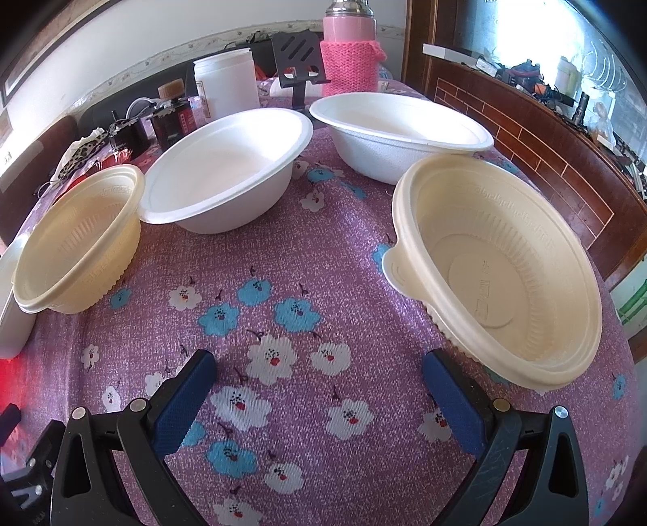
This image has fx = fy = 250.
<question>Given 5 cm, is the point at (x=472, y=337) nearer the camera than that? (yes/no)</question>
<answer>no</answer>
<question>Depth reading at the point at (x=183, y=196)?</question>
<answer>16.7 cm</answer>
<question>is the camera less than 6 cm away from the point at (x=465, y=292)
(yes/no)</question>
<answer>no</answer>
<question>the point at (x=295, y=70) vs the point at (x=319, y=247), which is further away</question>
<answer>the point at (x=295, y=70)</answer>
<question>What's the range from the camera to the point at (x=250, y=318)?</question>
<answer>12.7 cm</answer>
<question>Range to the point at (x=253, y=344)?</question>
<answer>11.9 cm</answer>
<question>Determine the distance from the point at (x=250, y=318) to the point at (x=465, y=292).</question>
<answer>12.5 cm</answer>
